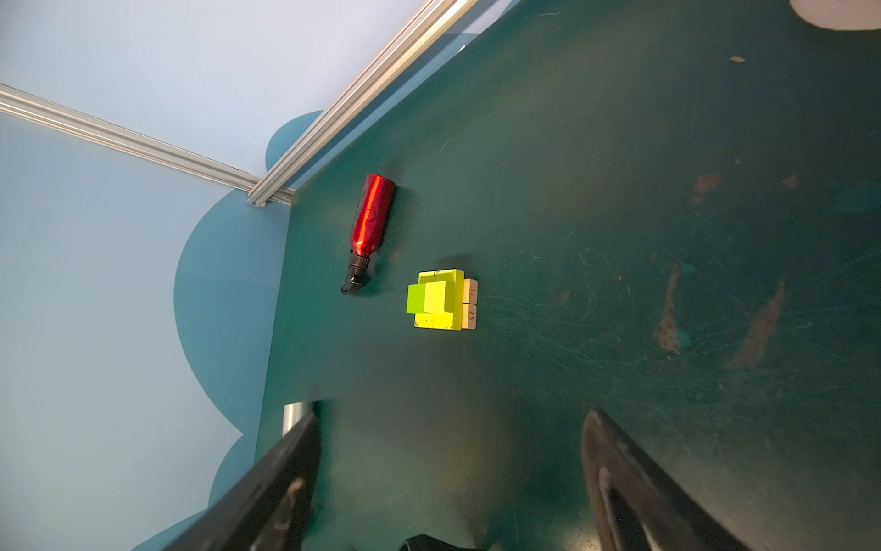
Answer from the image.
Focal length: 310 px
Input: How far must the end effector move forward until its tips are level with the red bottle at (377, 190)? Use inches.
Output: 15.7
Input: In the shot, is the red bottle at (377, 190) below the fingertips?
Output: no
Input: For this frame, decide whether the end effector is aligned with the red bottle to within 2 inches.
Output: no
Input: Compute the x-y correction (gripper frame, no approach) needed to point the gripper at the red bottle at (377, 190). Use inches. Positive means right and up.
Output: -3.7, -1.7
